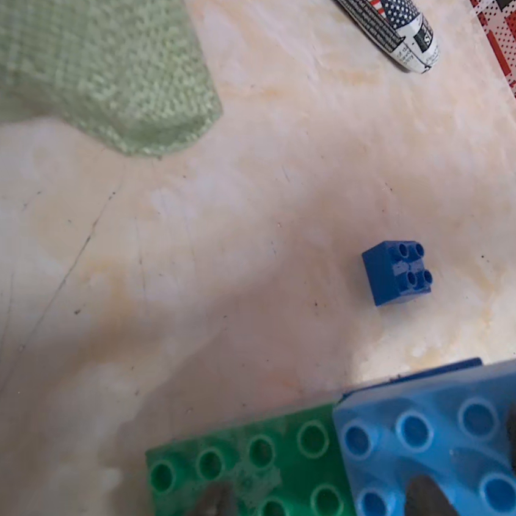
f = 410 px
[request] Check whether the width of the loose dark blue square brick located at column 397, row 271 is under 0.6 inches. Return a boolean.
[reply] False
